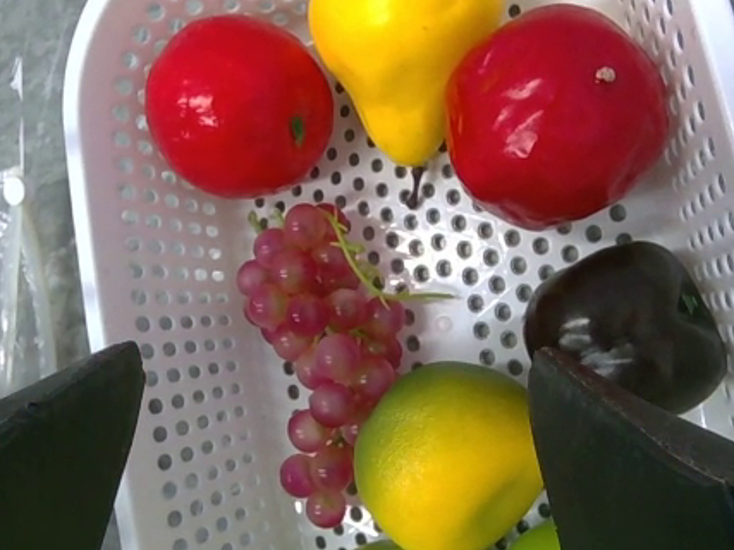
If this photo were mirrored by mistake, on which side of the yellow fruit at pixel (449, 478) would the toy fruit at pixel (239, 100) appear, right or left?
right
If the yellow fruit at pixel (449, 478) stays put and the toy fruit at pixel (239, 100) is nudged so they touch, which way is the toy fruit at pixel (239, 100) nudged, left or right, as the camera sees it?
right
